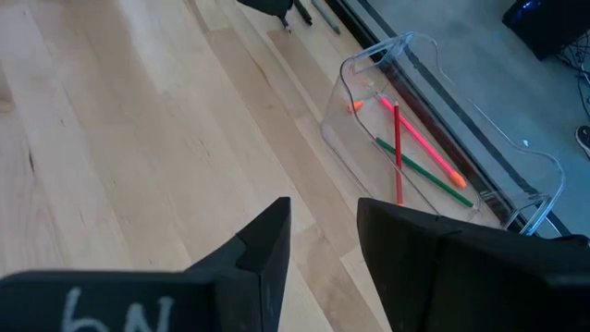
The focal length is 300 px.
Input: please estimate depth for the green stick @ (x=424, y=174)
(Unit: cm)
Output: approximately 42.2 cm
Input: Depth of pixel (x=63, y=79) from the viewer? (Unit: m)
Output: approximately 0.357 m
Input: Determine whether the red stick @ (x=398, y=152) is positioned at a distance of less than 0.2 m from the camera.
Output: nope
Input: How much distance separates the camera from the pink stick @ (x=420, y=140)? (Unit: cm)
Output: approximately 44.4 cm
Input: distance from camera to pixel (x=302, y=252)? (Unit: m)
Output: approximately 0.339 m
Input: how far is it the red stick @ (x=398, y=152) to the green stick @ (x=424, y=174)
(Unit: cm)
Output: approximately 4.9 cm
